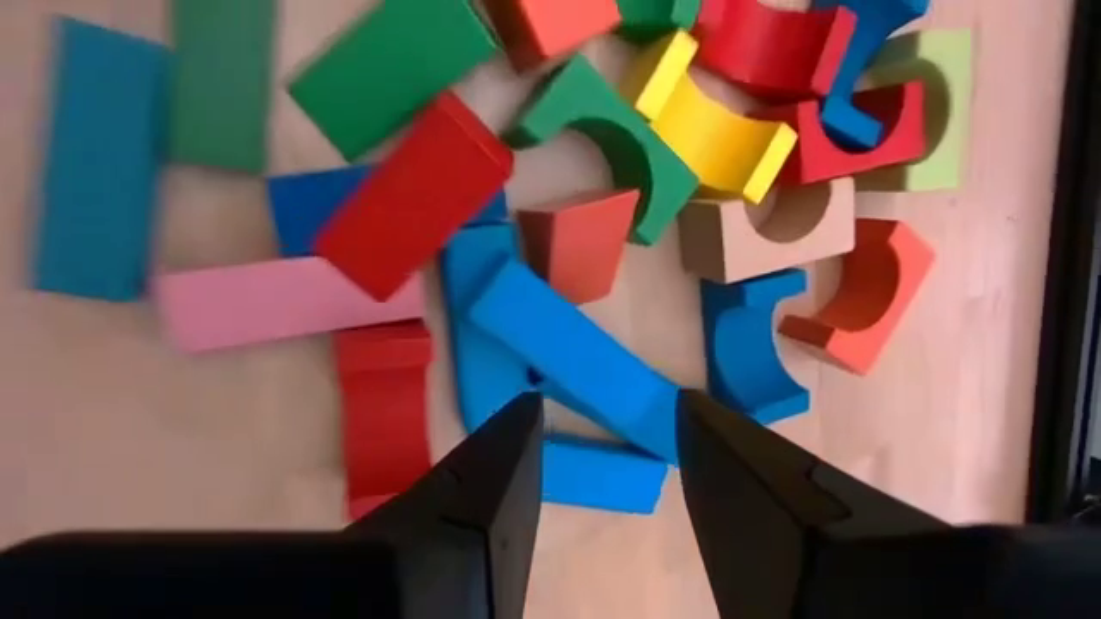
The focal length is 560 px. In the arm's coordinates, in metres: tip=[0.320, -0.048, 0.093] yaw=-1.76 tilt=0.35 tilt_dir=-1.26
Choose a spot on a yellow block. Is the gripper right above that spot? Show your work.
Yellow block: at (731, 147)
Going straight down, the gripper lands at: (514, 324)
Gap right in the image: about 0.088 m
Gap up in the image: about 0.060 m
Image right, in the arm's axes = (cos(yaw), sin(yaw)) = (cos(-1.76), sin(-1.76)) = (-0.188, -0.982)
Image up, in the arm's axes = (-sin(yaw), cos(yaw)) = (0.982, -0.188)
Move = gap right * image right + gap up * image up = 0.088 * (-0.188, -0.982) + 0.060 * (0.982, -0.188) = (0.042, -0.098) m
Target = tip + move = (0.320, -0.048) + (0.042, -0.098) = (0.362, -0.146) m
Distance to move = sqrt(0.042^2 + (-0.098)^2) = 0.107 m
Lined up (within 0.02 m)? 0.107 >= 0.02, so no
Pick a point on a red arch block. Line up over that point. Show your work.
Red arch block: at (888, 263)
Going straight down, the gripper lands at: (514, 324)
Gap right in the image: about 0.162 m
Gap up in the image: about 0.014 m
Image right, in the arm's axes = (cos(yaw), sin(yaw)) = (cos(-1.76), sin(-1.76)) = (-0.188, -0.982)
Image up, in the arm's axes = (-sin(yaw), cos(yaw)) = (0.982, -0.188)
Move = gap right * image right + gap up * image up = 0.162 * (-0.188, -0.982) + 0.014 * (0.982, -0.188) = (-0.017, -0.162) m
Target = tip + move = (0.320, -0.048) + (-0.017, -0.162) = (0.303, -0.210) m
Distance to move = sqrt((-0.017)^2 + (-0.162)^2) = 0.163 m
Lined up before the move (within 0.02 m)? 0.163 >= 0.02, so no
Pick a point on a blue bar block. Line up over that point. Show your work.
Blue bar block: at (602, 475)
Going straight down, the gripper lands at: (514, 324)
Gap right in the image: about 0.040 m
Gap up in the image: about -0.069 m
Image right, in the arm's axes = (cos(yaw), sin(yaw)) = (cos(-1.76), sin(-1.76)) = (-0.188, -0.982)
Image up, in the arm's axes = (-sin(yaw), cos(yaw)) = (0.982, -0.188)
Move = gap right * image right + gap up * image up = 0.040 * (-0.188, -0.982) + (-0.069) * (0.982, -0.188) = (-0.075, -0.026) m
Target = tip + move = (0.320, -0.048) + (-0.075, -0.026) = (0.245, -0.074) m
Distance to move = sqrt((-0.075)^2 + (-0.026)^2) = 0.079 m
Lined up before the move (within 0.02 m)? 0.079 >= 0.02, so no
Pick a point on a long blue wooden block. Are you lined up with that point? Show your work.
Long blue wooden block: at (105, 152)
Going straight down, the gripper lands at: (514, 324)
Gap right in the image: about -0.111 m
Gap up in the image: about 0.052 m
Image right, in the arm's axes = (cos(yaw), sin(yaw)) = (cos(-1.76), sin(-1.76)) = (-0.188, -0.982)
Image up, in the arm's axes = (-sin(yaw), cos(yaw)) = (0.982, -0.188)
Move = gap right * image right + gap up * image up = -0.111 * (-0.188, -0.982) + 0.052 * (0.982, -0.188) = (0.072, 0.099) m
Target = tip + move = (0.320, -0.048) + (0.072, 0.099) = (0.392, 0.051) m
Distance to move = sqrt(0.072^2 + 0.099^2) = 0.122 m
Lined up (within 0.02 m)? 0.122 >= 0.02, so no
